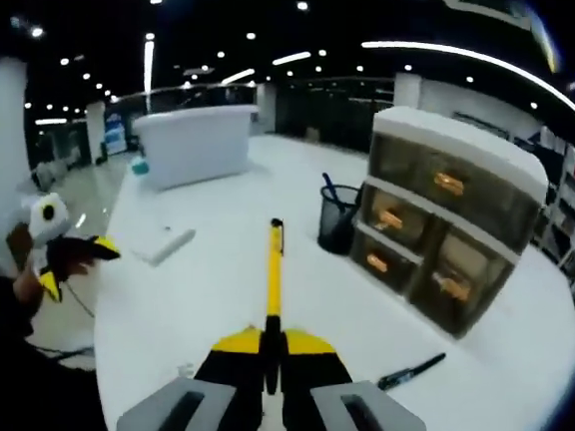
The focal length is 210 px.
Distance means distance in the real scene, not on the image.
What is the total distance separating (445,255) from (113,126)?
7.12 m

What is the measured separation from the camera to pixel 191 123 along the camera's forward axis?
0.54 m

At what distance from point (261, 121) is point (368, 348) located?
255.41 inches

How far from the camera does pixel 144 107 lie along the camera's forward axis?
14.690 feet

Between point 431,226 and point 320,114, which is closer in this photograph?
point 431,226

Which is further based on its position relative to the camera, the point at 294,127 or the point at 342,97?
the point at 294,127

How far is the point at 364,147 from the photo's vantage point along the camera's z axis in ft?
15.37

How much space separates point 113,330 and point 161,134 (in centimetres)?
53.1

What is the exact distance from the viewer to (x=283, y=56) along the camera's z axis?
13.091 ft

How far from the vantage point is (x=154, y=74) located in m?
4.00

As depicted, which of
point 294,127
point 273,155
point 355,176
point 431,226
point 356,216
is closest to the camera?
point 431,226

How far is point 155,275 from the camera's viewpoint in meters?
0.28

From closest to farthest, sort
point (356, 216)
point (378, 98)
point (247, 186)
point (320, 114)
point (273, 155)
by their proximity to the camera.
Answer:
point (356, 216)
point (247, 186)
point (273, 155)
point (378, 98)
point (320, 114)

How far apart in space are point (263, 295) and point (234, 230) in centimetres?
17.5

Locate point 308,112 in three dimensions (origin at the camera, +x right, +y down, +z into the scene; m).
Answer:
(0.584, -2.728, 5.096)

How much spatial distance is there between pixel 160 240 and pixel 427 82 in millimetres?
5652

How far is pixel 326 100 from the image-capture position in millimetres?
4698

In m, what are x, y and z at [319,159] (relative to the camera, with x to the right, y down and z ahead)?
(0.163, -0.284, 1.031)

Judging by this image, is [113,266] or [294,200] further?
[294,200]

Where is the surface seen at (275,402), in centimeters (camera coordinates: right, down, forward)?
(-0.9, 16.4, 13.2)

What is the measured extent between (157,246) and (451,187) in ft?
1.44

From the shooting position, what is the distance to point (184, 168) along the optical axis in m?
0.61

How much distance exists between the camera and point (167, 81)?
4.36m
